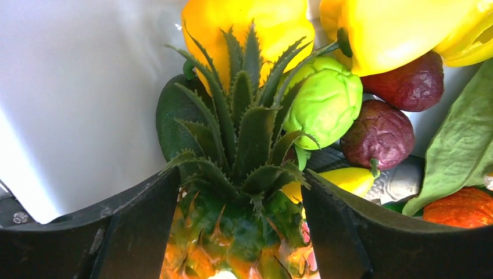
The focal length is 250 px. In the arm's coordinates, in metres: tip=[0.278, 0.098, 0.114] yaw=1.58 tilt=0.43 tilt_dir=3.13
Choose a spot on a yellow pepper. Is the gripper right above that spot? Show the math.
Yellow pepper: pixel (283, 25)
Going straight down, the gripper lands at: (238, 173)
Offset right in the picture: about 0.026 m
Offset up in the picture: about 0.080 m
Picture right, in the arm's axes = (cos(yaw), sin(yaw)) = (cos(1.58), sin(1.58)) = (-0.009, 1.000)
Picture up, in the arm's axes = (-sin(yaw), cos(yaw)) = (-1.000, -0.009)
Move = offset right * picture right + offset up * picture up = 0.026 * (-0.009, 1.000) + 0.080 * (-1.000, -0.009) = (-0.080, 0.025) m
New position = tip + move = (0.278, 0.098) + (-0.080, 0.025) = (0.198, 0.123) m
Distance to move = sqrt((-0.080)^2 + 0.025^2) = 0.084 m
Lined up (within 0.02 m)? 0.084 >= 0.02, so no
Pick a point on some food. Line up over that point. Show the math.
Food: pixel (408, 86)
Going straight down, the gripper lands at: (238, 173)
Offset right in the picture: about 0.122 m
Offset up in the picture: about 0.040 m
Picture right, in the arm's axes = (cos(yaw), sin(yaw)) = (cos(1.58), sin(1.58)) = (-0.009, 1.000)
Picture up, in the arm's axes = (-sin(yaw), cos(yaw)) = (-1.000, -0.009)
Move = offset right * picture right + offset up * picture up = 0.122 * (-0.009, 1.000) + 0.040 * (-1.000, -0.009) = (-0.041, 0.122) m
New position = tip + move = (0.278, 0.098) + (-0.041, 0.122) = (0.237, 0.220) m
Distance to move = sqrt((-0.041)^2 + 0.122^2) = 0.129 m
Lined up to begin with (within 0.02 m)? 0.129 >= 0.02, so no
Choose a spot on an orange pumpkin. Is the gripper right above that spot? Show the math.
Orange pumpkin: pixel (463, 210)
Going straight down, the gripper lands at: (238, 173)
Offset right in the picture: about 0.188 m
Offset up in the picture: about -0.063 m
Picture right, in the arm's axes = (cos(yaw), sin(yaw)) = (cos(1.58), sin(1.58)) = (-0.009, 1.000)
Picture up, in the arm's axes = (-sin(yaw), cos(yaw)) = (-1.000, -0.009)
Move = offset right * picture right + offset up * picture up = 0.188 * (-0.009, 1.000) + (-0.063) * (-1.000, -0.009) = (0.061, 0.189) m
New position = tip + move = (0.278, 0.098) + (0.061, 0.189) = (0.339, 0.287) m
Distance to move = sqrt(0.061^2 + 0.189^2) = 0.199 m
Lined up (within 0.02 m)? 0.199 >= 0.02, so no
